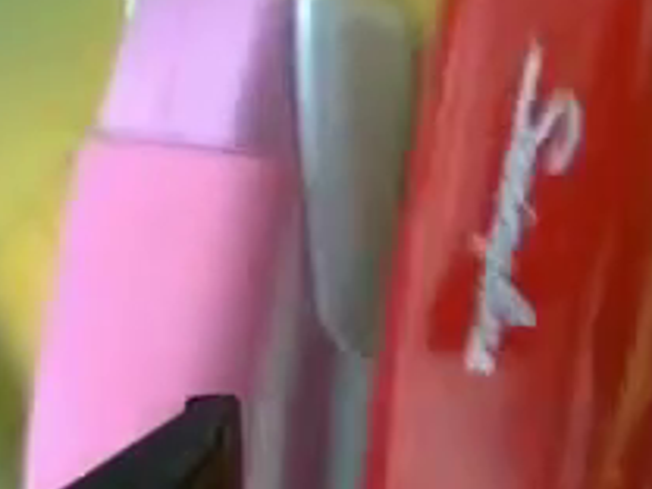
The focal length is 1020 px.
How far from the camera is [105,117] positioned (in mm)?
149

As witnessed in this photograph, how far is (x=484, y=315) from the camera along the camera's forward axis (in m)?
0.11

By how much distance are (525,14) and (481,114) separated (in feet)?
0.04

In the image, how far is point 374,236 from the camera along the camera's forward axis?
0.536 ft

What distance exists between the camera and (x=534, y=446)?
118mm

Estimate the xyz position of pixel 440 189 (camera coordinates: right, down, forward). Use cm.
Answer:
(1.3, -0.6, 11.4)

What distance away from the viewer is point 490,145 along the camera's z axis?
109 millimetres

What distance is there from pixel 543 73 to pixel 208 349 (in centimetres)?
6.2

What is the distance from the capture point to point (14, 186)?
0.705 ft

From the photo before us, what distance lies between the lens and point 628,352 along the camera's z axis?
0.12 metres

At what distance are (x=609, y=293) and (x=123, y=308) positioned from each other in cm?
6.5

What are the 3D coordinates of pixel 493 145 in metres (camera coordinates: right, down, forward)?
(0.018, -0.011, 0.108)

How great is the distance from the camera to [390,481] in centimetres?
12.7

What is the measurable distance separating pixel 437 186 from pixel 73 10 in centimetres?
8.1

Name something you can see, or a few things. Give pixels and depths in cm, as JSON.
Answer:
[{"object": "red stapler", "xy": [590, 233], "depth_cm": 10.9}, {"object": "pink stapler", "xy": [170, 233], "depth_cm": 14.0}]
